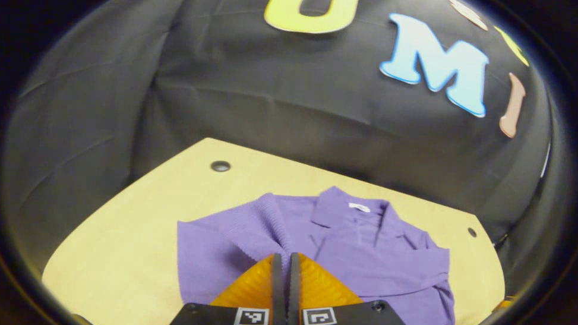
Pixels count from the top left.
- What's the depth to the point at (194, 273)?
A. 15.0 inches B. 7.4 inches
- B
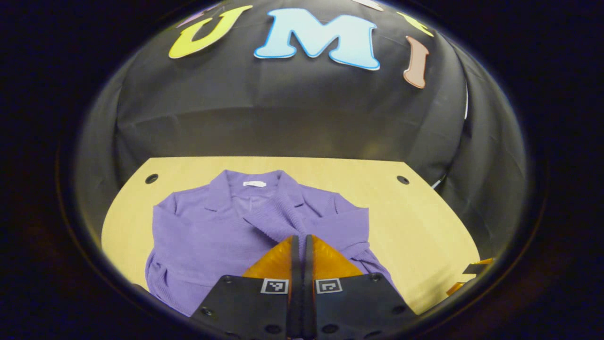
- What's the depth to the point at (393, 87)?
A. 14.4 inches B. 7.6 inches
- A
